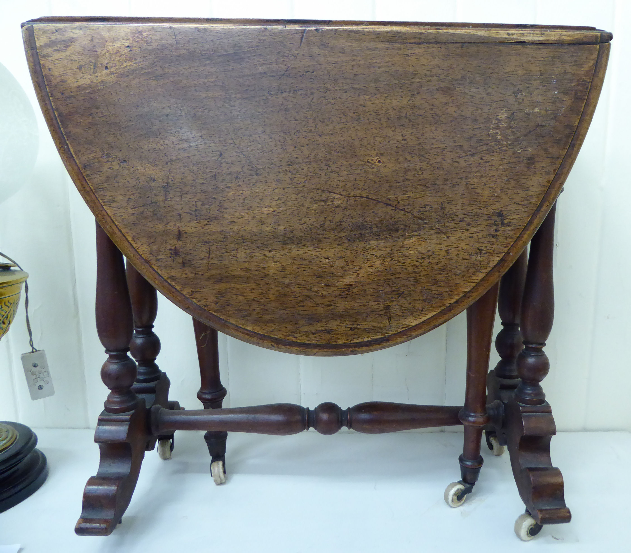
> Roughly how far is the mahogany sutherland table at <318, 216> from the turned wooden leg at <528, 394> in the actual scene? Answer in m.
0.348m
